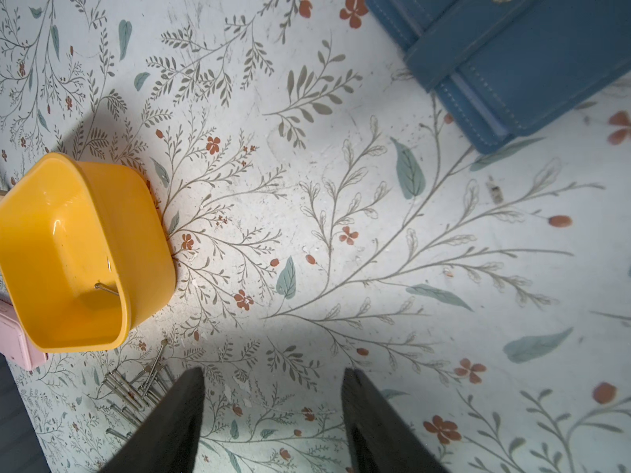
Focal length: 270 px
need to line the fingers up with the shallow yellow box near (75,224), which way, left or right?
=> Looks like left.
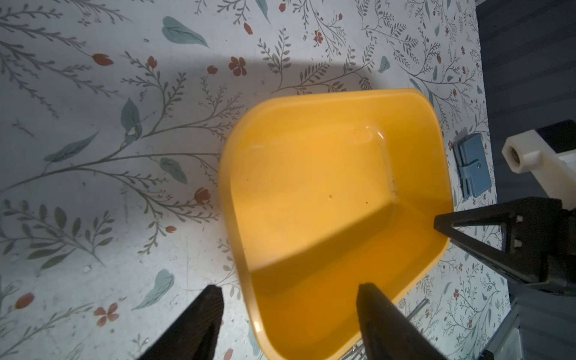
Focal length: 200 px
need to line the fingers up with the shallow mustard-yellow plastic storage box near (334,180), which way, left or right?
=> Looks like right.
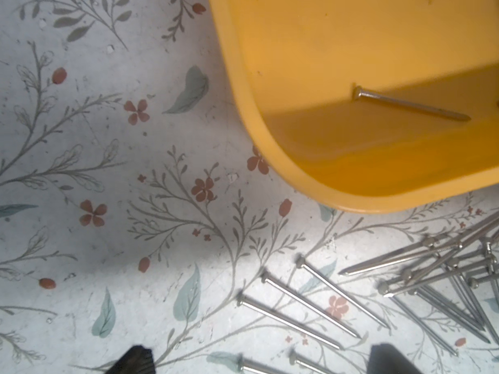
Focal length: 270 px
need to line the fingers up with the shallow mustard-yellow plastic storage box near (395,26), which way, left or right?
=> Looks like right.
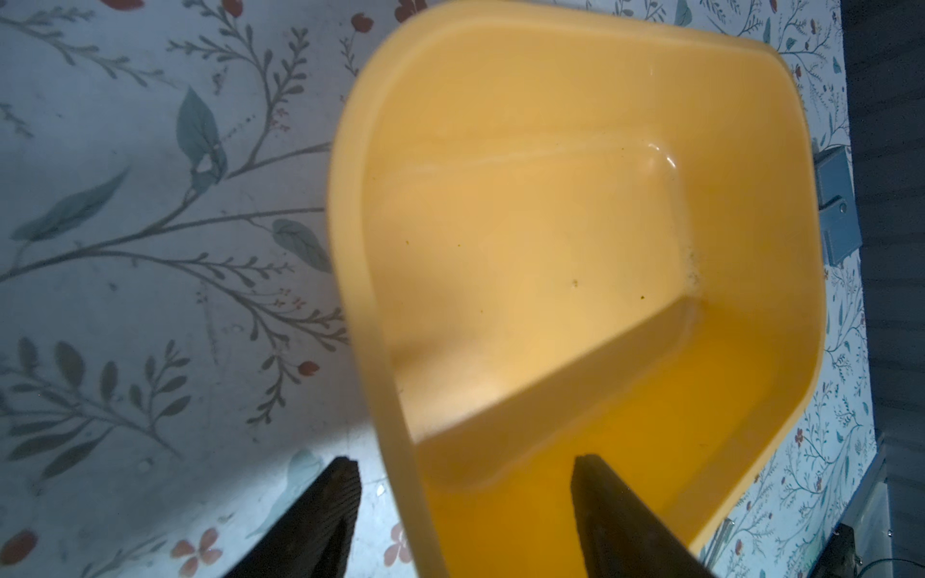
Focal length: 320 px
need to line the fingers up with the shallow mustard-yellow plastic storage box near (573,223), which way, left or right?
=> Looks like right.
